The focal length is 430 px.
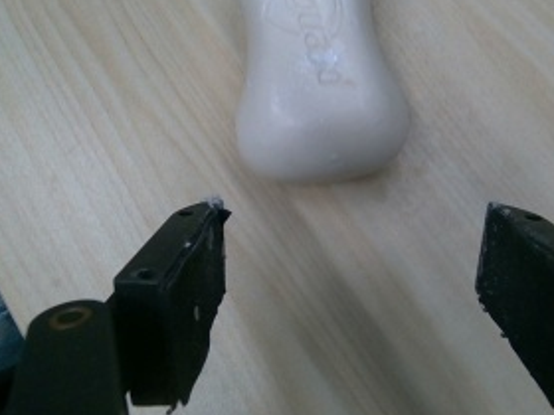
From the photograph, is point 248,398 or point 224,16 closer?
point 248,398

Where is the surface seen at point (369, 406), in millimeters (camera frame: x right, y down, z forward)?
(29, 62, 132)

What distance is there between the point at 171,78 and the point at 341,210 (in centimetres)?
7.7

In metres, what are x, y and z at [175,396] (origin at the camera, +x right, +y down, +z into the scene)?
(-0.017, 0.032, 0.073)

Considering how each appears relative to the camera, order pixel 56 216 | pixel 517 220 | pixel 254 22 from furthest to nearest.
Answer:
pixel 56 216 → pixel 254 22 → pixel 517 220

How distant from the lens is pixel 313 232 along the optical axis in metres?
0.142

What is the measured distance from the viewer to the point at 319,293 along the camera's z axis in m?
0.139

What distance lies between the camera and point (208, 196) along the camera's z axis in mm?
147

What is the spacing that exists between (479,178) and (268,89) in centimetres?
7.7

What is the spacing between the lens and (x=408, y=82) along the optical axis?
0.148 meters

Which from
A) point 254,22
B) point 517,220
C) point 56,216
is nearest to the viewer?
point 517,220

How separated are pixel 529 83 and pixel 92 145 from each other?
0.155 meters

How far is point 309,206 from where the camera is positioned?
144 mm

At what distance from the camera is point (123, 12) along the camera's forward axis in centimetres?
16.1

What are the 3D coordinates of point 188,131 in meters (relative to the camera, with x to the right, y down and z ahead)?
(-0.030, -0.027, 0.151)

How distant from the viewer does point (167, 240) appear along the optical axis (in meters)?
0.082

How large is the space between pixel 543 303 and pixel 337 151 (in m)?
0.064

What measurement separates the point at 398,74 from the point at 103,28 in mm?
109

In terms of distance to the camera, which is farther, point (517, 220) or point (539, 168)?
point (539, 168)

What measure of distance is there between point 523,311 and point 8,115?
0.171 m

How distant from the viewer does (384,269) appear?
138mm

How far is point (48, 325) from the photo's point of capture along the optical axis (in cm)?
6.7

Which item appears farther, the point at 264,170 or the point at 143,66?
the point at 143,66
